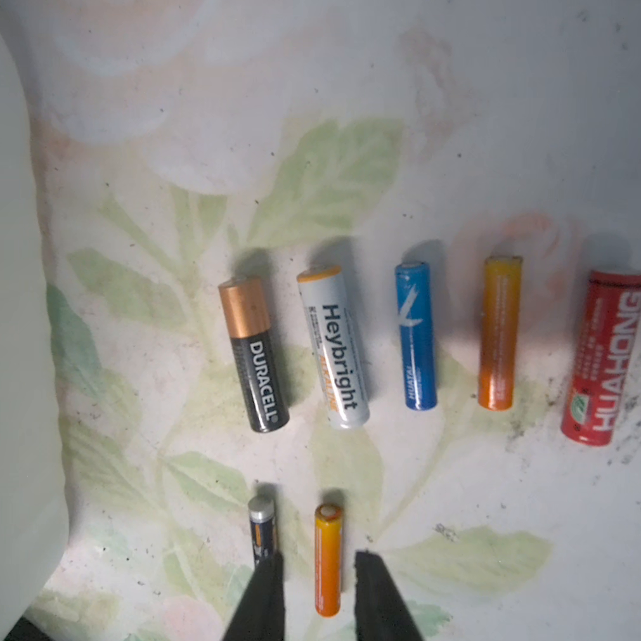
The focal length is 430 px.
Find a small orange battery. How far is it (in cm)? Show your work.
Location: (327, 527)
Endpoints: (329, 503), (329, 617)
Apparent size = 617 - 503 = 114 px
Actual size ≈ 4.5 cm
Depth = focal length * actual size / apparent size = 430 * 4.5 / 114 = 17.0 cm
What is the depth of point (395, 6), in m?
0.11
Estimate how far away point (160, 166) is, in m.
0.14
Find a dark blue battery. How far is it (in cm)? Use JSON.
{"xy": [262, 523], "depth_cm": 16.0}
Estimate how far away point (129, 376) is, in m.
0.16
